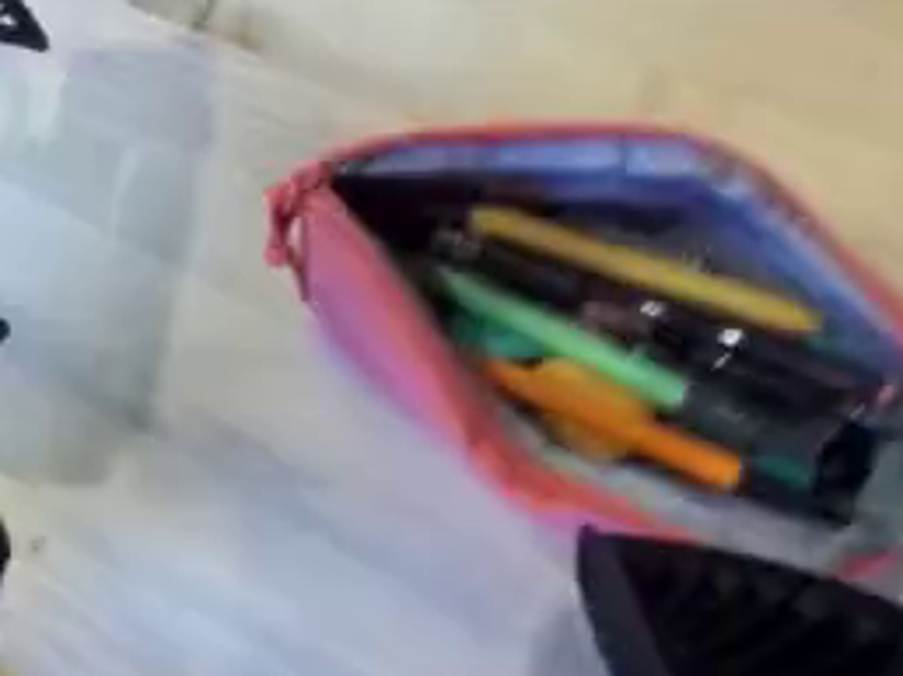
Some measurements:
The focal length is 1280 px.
The bag — real length?
A. 7.3 inches B. 4.4 inches
A
Planning a pinch grasp on the bag: how wide is it?
A. 2.9 inches B. 4.4 inches C. 9.9 inches D. 6.6 inches
B
